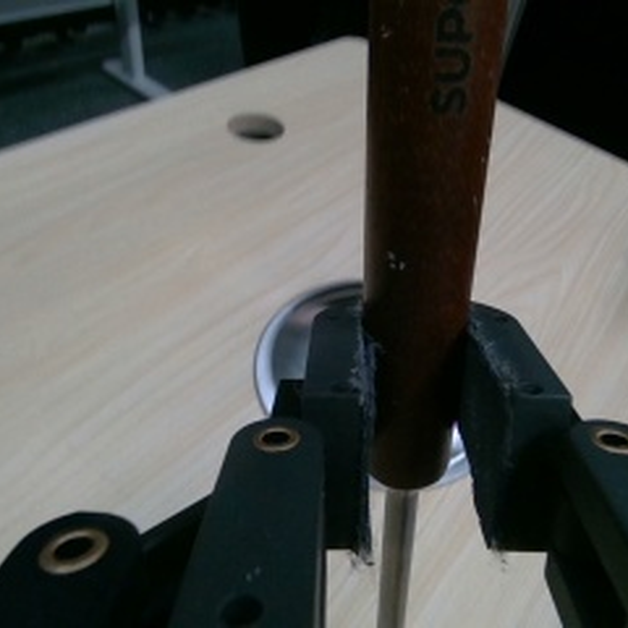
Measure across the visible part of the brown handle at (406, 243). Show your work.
Actual size: about 1.7 cm
Edge pixels: (364, 242), (474, 245)
Size in the image = sqrt((474 - 364)^2 + (245 - 242)^2) = 110 px
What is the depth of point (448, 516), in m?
0.280
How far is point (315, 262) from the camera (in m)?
0.385
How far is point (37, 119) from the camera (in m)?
1.579
